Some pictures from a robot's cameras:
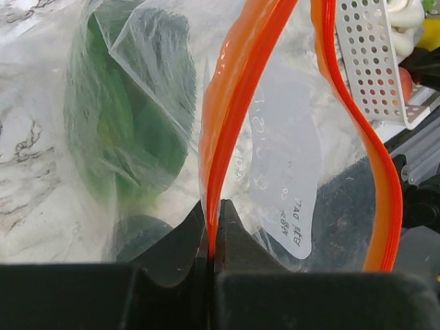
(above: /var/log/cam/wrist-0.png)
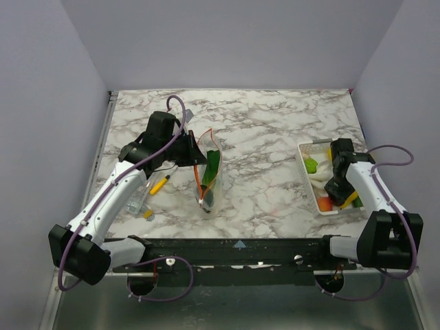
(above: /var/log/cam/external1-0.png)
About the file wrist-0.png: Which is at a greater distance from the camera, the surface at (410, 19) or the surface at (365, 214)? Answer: The surface at (365, 214).
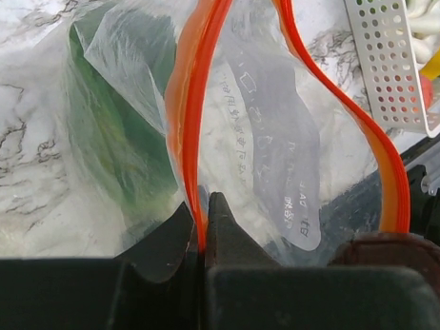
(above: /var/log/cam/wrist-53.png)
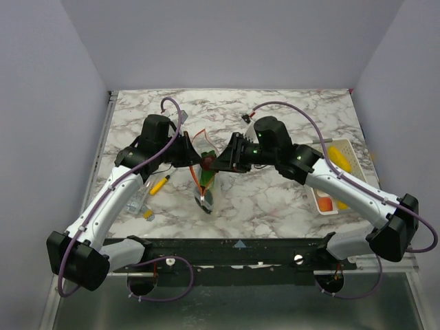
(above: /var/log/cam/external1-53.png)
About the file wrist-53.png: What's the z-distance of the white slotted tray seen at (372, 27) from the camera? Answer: 46.3 cm.
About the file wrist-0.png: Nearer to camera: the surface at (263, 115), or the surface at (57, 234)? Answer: The surface at (57, 234).
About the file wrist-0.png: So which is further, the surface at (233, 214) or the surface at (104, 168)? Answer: The surface at (104, 168).
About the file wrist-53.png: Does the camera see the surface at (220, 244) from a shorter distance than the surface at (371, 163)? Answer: Yep.
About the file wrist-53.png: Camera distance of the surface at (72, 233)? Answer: 32.6 cm.
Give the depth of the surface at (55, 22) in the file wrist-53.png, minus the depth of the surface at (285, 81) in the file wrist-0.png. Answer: -14.9 cm.
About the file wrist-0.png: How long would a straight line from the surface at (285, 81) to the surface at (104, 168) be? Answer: 24.6 cm.
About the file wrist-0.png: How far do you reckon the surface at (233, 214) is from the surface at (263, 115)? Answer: 32.4 cm.
